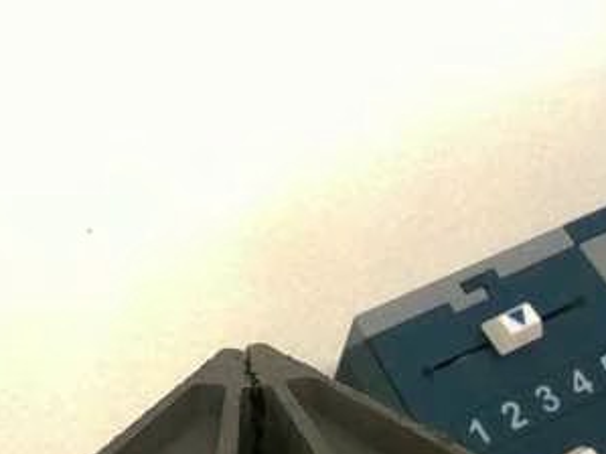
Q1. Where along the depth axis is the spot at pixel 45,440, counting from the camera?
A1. That's 40.4 cm.

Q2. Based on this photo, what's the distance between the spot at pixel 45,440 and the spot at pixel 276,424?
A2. roughly 32.3 cm

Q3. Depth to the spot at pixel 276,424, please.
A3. 11.3 cm or so.

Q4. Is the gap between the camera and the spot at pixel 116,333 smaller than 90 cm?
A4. yes

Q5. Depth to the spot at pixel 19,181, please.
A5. Around 47.6 cm.

